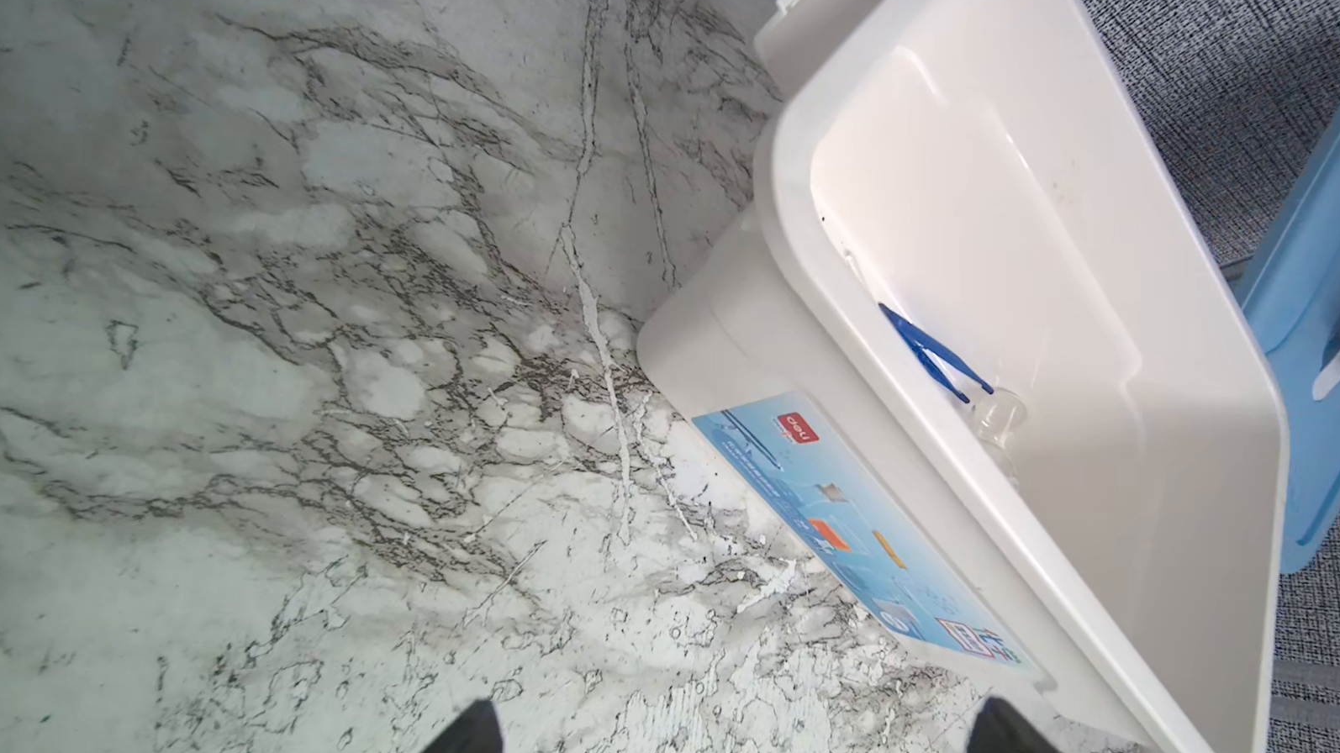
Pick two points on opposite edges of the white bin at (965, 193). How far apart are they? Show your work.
Actual span ≈ 30.0 cm
Opposite edges: (775, 17), (1147, 740)
Span in pixels = √((1147 - 775)² + (740 - 17)²) = 813 px
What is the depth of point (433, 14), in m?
0.274
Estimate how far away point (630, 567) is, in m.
0.286
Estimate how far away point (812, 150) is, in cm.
15.3
